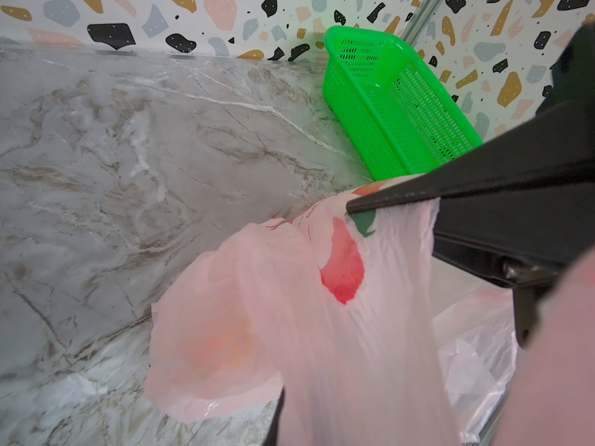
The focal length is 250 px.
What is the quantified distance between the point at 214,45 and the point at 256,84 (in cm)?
10.6

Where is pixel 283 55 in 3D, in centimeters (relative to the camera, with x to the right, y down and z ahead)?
(-3.1, -34.7, 58.0)

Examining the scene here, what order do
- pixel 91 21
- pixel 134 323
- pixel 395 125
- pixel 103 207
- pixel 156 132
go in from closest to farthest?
pixel 134 323 → pixel 103 207 → pixel 156 132 → pixel 91 21 → pixel 395 125

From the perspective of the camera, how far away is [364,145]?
0.473 meters

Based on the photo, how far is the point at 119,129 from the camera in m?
0.355

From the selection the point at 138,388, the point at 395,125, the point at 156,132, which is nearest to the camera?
the point at 138,388

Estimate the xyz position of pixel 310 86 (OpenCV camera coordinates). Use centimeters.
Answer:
(2.8, -27.1, 54.8)

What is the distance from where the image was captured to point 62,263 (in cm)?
26.9

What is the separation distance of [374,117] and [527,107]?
39.7 centimetres

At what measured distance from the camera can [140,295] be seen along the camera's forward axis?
0.916 feet

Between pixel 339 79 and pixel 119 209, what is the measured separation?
15.78 inches

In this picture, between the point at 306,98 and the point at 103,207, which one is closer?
the point at 103,207

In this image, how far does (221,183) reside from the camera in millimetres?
373

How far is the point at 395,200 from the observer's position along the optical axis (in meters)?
0.094

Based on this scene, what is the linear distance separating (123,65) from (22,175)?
210mm

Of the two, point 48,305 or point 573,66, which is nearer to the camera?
point 573,66

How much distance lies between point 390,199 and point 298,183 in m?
0.333

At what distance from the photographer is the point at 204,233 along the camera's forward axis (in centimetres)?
33.2

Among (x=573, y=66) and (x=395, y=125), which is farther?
(x=395, y=125)

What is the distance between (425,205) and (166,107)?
0.424 metres

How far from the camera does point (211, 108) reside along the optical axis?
427 mm

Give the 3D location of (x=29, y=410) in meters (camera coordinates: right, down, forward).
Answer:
(-0.226, 0.148, 0.216)

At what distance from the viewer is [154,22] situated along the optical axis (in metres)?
0.430
